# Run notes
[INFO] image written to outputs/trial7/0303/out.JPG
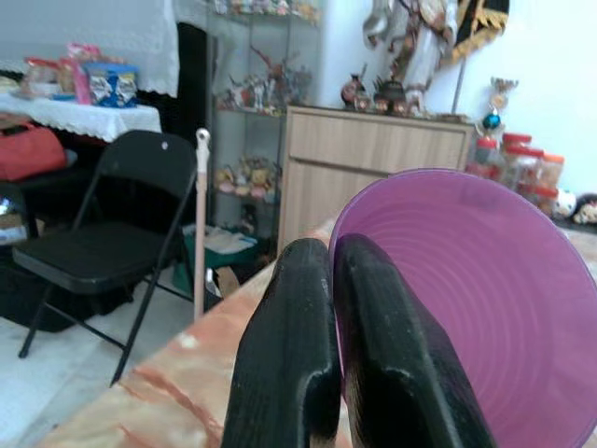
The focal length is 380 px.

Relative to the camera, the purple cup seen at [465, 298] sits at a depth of 5.3 inches.
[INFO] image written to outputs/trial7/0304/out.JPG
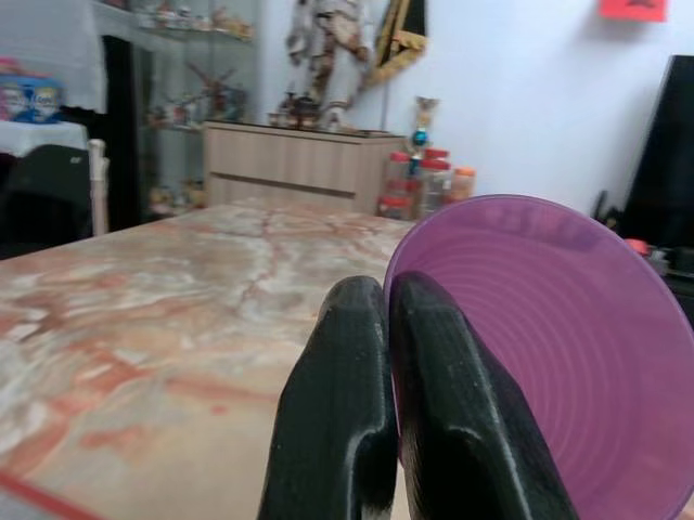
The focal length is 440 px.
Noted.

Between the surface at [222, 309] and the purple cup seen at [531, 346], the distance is 16.5 inches.
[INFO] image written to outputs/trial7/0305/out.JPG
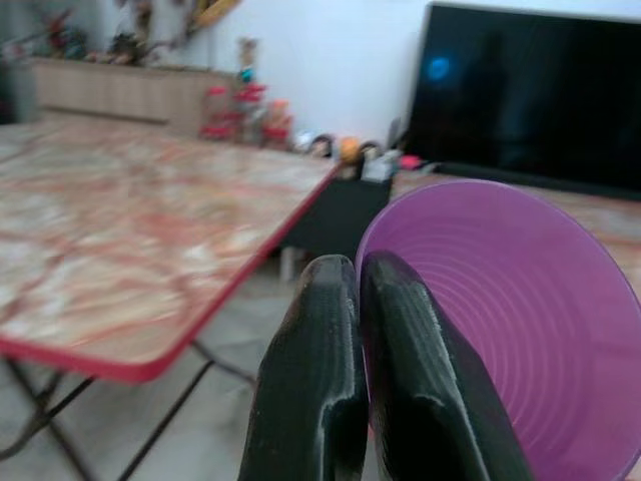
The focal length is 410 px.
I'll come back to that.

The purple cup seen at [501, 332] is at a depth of 5.3 inches.
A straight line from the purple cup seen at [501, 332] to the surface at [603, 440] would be 1.7 inches long.
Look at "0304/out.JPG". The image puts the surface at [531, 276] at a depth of 5.2 inches.
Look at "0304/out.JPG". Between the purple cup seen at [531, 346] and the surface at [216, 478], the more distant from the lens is the surface at [216, 478].
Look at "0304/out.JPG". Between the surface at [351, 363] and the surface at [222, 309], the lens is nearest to the surface at [351, 363].
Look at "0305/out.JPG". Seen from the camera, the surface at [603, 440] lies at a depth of 3.7 inches.
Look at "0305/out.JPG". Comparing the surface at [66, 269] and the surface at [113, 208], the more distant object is the surface at [113, 208].
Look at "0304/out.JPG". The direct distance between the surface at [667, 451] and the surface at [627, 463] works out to 0.4 inches.
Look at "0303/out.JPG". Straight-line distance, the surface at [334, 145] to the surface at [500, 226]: 43.6 inches.
